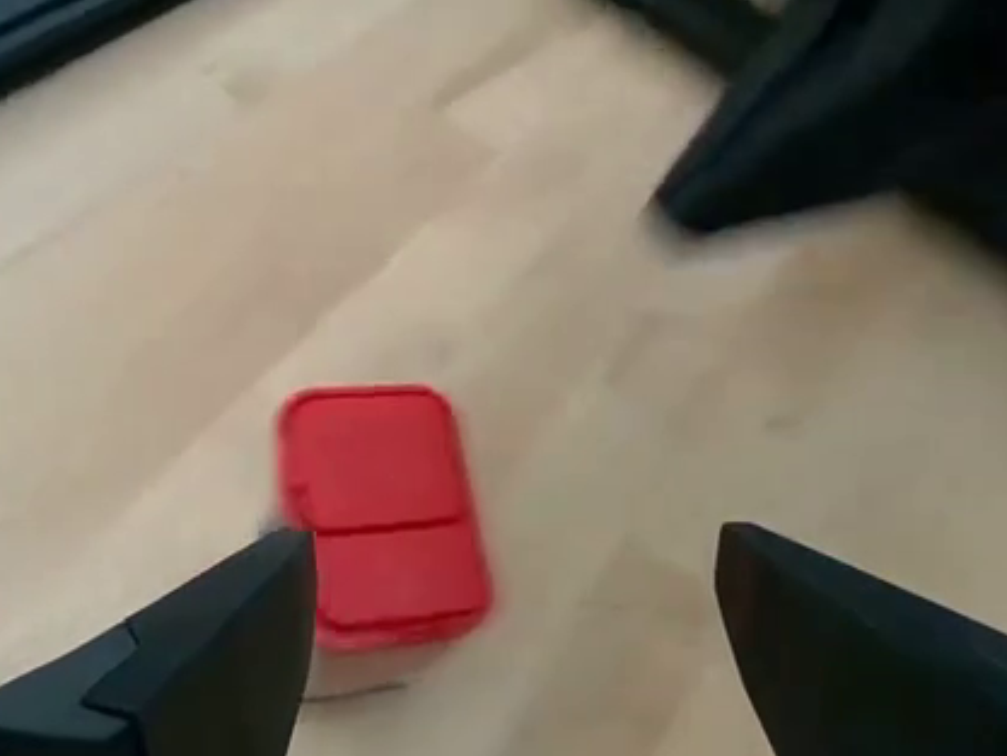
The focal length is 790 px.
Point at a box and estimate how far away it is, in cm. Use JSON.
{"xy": [375, 508], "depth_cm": 18.5}
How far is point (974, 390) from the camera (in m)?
0.389
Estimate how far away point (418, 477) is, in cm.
19.2
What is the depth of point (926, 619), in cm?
7.5
